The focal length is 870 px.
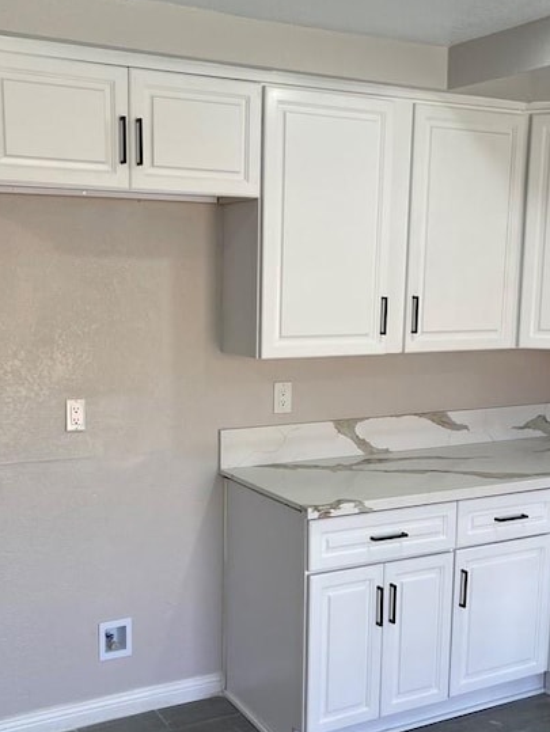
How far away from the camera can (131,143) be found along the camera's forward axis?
2682mm

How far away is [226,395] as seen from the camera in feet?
10.7

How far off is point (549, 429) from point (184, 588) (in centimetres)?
190

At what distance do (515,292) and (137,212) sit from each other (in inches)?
60.1

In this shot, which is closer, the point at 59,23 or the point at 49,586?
the point at 59,23

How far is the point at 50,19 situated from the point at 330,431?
1.81m

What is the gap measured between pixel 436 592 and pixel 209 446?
974mm

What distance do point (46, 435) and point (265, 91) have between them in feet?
4.45

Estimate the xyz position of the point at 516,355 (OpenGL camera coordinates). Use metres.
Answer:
(1.08, 0.05, -3.95)

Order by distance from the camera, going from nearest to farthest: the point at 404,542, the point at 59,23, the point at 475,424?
the point at 59,23, the point at 404,542, the point at 475,424

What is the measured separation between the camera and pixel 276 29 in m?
2.85

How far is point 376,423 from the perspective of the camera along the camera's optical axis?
3.59 metres

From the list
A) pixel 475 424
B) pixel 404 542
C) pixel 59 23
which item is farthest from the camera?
pixel 475 424

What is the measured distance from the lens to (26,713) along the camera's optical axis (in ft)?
9.75

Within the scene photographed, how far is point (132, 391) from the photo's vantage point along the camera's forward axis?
3.06 meters

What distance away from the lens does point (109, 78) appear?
2638mm

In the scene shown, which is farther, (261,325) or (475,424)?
(475,424)

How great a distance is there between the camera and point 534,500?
324cm

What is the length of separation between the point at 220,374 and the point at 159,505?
0.54 m

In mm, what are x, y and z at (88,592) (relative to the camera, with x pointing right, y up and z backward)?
(-668, -815, -3049)

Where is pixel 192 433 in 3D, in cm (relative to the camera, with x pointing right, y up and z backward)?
(-31, -25, -320)

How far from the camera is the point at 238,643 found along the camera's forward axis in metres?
3.23
